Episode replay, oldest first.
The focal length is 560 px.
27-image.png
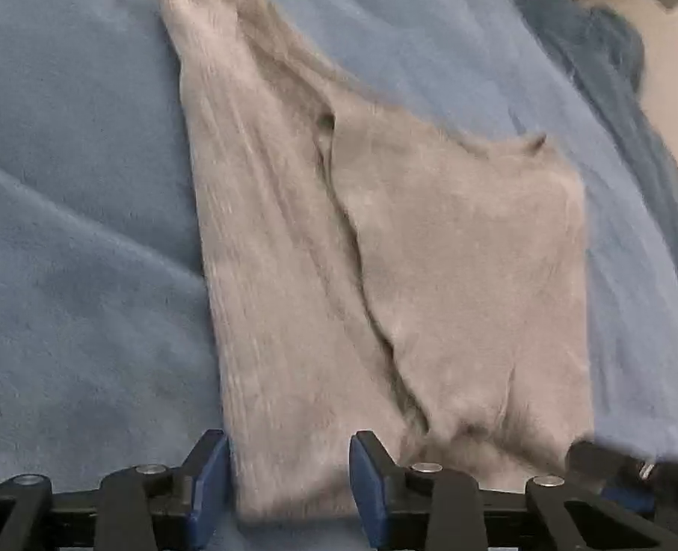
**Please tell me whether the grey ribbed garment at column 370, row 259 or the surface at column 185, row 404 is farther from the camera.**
The grey ribbed garment at column 370, row 259

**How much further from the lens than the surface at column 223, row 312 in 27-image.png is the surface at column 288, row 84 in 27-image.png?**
7.6 centimetres

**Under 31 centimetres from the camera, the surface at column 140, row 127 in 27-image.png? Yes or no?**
Yes

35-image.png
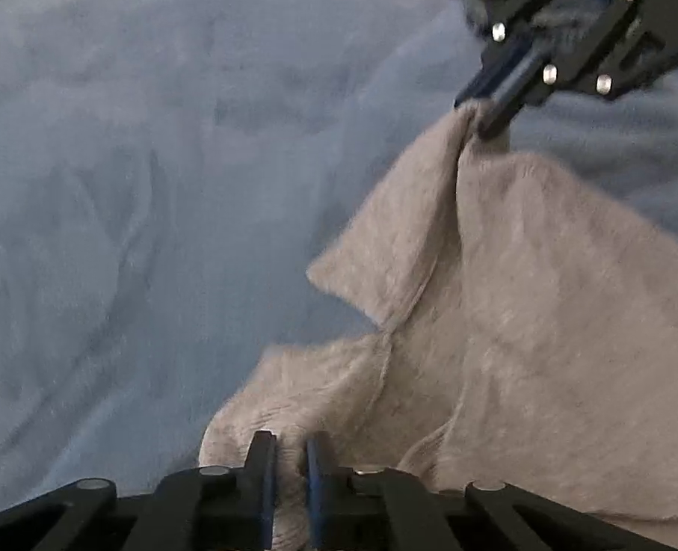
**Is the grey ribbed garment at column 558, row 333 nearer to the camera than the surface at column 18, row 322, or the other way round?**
The grey ribbed garment at column 558, row 333

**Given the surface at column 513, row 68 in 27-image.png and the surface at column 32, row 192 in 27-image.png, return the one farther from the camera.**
The surface at column 513, row 68 in 27-image.png

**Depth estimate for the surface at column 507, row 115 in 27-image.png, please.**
43.3 centimetres

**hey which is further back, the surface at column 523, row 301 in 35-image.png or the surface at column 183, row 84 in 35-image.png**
The surface at column 183, row 84 in 35-image.png

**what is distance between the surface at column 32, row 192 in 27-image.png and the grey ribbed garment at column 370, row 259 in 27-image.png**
12.6 centimetres

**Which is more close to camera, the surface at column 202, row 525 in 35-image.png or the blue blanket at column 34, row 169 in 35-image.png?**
The surface at column 202, row 525 in 35-image.png

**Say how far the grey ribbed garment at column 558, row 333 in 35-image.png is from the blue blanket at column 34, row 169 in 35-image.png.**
34.0 centimetres

